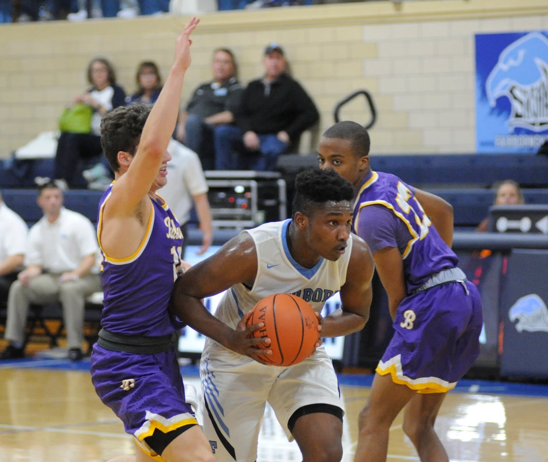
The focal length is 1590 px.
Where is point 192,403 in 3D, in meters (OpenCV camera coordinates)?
(-0.33, 0.70, 6.46)

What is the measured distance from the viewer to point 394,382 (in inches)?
278

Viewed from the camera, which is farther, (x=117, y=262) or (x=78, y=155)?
(x=78, y=155)

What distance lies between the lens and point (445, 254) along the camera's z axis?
24.1 feet

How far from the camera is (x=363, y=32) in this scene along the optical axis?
21.2 meters

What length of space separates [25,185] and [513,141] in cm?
712

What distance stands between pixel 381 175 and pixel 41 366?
883 centimetres

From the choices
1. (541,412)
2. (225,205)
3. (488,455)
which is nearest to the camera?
(488,455)

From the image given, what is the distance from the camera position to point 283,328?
5865 mm

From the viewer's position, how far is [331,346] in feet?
47.0

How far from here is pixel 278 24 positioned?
21832mm

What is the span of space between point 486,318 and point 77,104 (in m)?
9.46

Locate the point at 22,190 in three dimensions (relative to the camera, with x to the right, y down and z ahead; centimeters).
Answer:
(-332, -53, 2098)

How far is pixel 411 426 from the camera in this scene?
7590mm

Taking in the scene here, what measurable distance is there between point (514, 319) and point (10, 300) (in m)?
5.72

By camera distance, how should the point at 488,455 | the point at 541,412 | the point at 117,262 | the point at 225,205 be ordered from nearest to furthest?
the point at 117,262
the point at 488,455
the point at 541,412
the point at 225,205

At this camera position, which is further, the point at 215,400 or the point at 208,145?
the point at 208,145

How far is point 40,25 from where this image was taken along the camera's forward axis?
24.5 meters

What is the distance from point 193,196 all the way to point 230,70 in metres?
7.43

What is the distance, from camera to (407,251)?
7176 millimetres

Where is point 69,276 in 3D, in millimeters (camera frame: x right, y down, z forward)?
(-2093, 465, 16235)

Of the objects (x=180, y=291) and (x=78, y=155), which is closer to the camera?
(x=180, y=291)

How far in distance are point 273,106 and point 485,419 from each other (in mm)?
9534
